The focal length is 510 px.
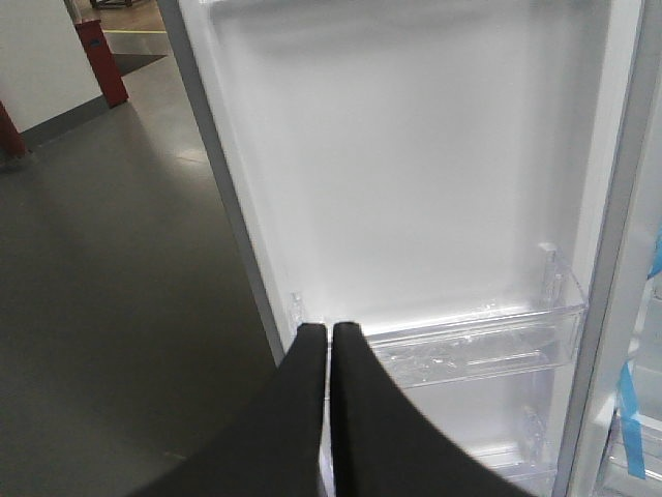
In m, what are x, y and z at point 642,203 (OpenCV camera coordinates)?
(0.297, -0.024, 0.488)

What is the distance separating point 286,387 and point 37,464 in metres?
1.60

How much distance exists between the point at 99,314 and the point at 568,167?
1.75 metres

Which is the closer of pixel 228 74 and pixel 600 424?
pixel 228 74

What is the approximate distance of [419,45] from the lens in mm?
399

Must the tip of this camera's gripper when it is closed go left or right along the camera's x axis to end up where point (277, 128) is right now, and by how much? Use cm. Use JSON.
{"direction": "left", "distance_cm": 4.3}

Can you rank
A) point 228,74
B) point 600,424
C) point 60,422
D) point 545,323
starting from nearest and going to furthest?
point 228,74 < point 545,323 < point 600,424 < point 60,422

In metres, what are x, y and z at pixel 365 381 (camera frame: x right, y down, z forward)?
(0.006, 0.026, 0.089)

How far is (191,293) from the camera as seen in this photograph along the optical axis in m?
1.82

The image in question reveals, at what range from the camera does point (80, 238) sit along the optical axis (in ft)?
7.56

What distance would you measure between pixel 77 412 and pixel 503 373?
1.37m

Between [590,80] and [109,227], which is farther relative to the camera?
[109,227]

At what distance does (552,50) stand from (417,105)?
11.2 cm

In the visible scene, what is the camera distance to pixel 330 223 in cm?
48.5

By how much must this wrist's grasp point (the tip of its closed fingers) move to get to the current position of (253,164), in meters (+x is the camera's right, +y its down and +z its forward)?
(-0.061, -0.083, 0.296)

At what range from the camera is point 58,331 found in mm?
1800

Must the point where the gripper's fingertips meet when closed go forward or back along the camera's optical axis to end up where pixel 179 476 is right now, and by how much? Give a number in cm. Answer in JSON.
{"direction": "back", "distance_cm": 5.9}

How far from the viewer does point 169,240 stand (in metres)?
2.14

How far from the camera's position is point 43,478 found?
1.32 m

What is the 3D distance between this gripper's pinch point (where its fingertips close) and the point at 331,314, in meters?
0.43

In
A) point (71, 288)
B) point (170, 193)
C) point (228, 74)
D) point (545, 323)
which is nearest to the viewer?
point (228, 74)

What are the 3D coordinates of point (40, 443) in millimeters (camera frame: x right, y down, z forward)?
(-792, 590, 1417)

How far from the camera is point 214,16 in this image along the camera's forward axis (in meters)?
0.35

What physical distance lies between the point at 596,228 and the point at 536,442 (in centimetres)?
33.2

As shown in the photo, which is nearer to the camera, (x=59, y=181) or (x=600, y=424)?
(x=600, y=424)

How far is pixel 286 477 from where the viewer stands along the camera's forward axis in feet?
0.20

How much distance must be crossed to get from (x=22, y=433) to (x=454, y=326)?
1468 millimetres
